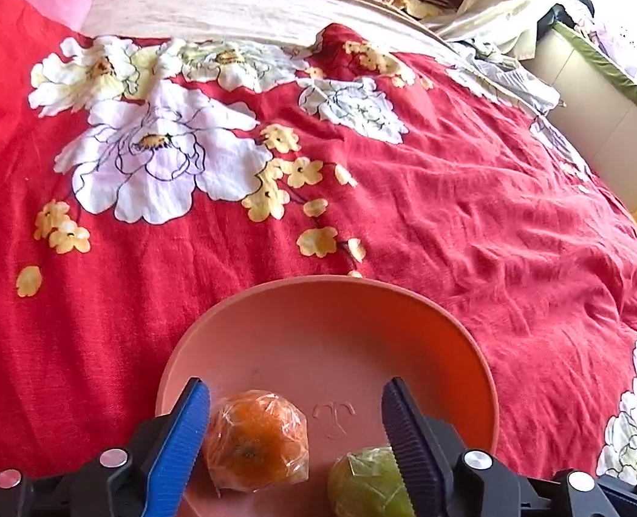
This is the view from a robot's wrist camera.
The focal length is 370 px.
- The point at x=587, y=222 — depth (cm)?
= 33.0
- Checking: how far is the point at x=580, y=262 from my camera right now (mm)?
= 275
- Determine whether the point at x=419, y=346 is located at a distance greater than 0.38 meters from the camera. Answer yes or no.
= no
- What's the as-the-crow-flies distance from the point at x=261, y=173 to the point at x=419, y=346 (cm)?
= 14.0
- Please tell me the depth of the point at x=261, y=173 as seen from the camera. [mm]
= 231
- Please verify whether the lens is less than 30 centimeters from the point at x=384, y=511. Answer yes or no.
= yes
